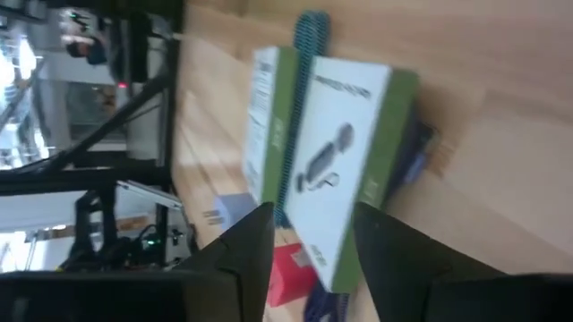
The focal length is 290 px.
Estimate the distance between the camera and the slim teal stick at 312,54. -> 7.9in
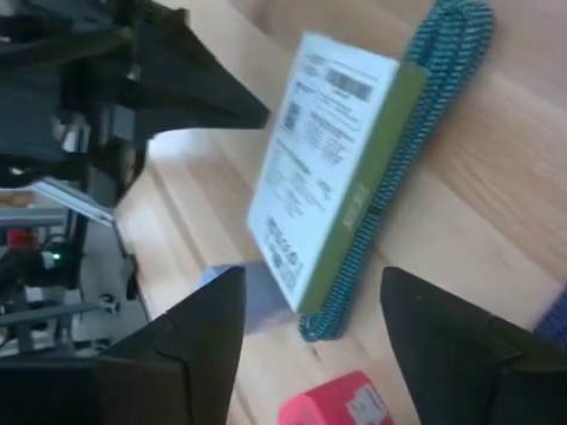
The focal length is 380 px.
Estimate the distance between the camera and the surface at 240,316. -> 3.7in
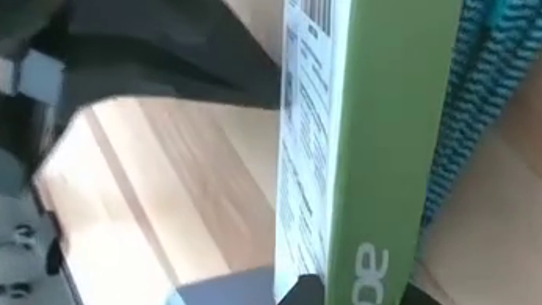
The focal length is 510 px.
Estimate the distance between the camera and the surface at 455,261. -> 5.7in
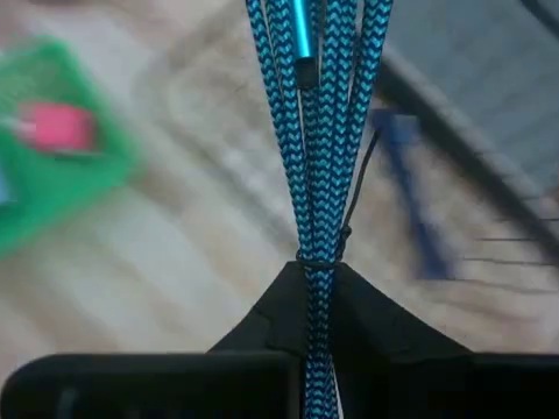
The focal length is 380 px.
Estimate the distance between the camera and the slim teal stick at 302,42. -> 3.2in
